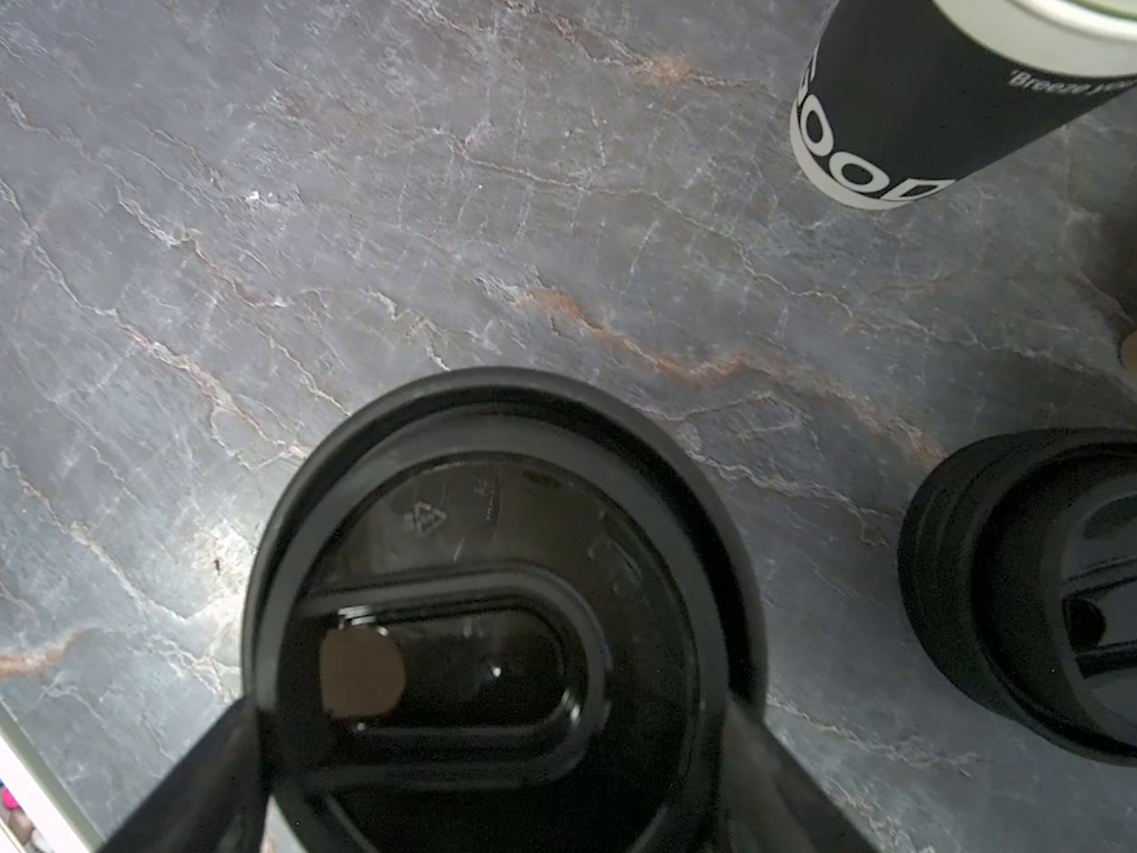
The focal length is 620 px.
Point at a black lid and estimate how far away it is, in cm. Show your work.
Location: (501, 632)
Edges: (245, 660), (762, 654)
Size in pixels = √((762 - 245)² + (660 - 654)²) = 517 px
Real size ≈ 7.9 cm
Distance from the camera = focal length · real size / size in pixels = 620 · 7.9 / 517 = 9.5 cm
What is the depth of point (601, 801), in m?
0.09
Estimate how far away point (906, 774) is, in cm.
20.4
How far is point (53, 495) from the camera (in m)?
0.24
